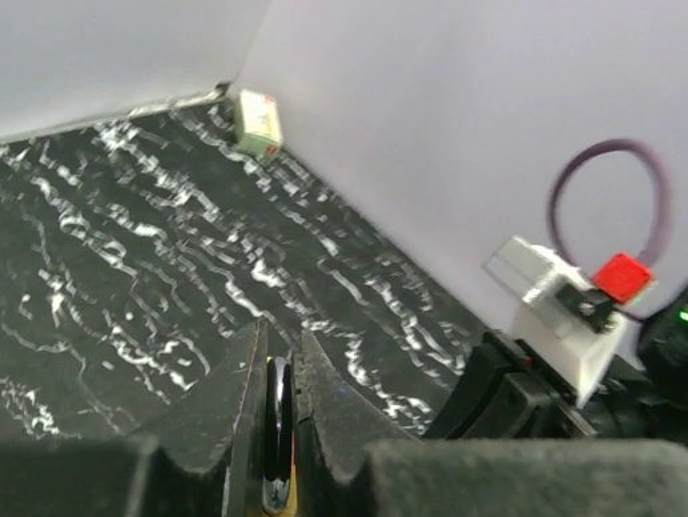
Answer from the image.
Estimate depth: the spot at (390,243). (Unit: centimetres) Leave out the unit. 82.5
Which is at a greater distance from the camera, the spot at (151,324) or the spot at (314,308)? spot at (314,308)
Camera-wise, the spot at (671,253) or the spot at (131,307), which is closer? spot at (131,307)
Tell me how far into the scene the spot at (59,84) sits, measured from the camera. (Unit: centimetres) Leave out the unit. 63.8
